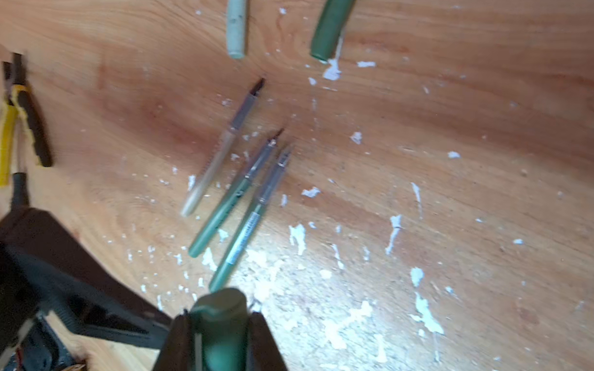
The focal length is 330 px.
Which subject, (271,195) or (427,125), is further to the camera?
(271,195)

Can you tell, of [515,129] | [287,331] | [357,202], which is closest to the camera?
[515,129]

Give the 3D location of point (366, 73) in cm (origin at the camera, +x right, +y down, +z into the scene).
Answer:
(4.1, -6.7, 21.4)

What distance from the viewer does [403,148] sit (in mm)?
210

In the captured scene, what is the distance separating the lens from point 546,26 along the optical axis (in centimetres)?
18.5

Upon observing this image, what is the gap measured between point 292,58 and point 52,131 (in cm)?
31.7

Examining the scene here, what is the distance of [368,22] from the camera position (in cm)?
21.1

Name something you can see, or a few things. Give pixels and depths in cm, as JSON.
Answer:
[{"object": "dark green pen cap", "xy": [220, 365], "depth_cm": 8.6}, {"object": "loose pens", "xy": [235, 195], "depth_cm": 24.2}]

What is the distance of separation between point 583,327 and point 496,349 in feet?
0.118

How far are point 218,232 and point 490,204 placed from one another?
0.172 m

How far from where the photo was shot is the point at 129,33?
28.6cm

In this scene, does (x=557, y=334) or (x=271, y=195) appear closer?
(x=557, y=334)

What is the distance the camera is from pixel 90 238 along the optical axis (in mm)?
319

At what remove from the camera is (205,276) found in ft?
0.873

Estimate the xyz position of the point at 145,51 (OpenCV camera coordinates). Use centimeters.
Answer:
(-14.4, -12.1, 27.9)

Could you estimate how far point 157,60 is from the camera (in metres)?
0.275

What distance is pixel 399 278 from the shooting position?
21.6 centimetres

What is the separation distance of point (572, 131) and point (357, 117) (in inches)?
3.75
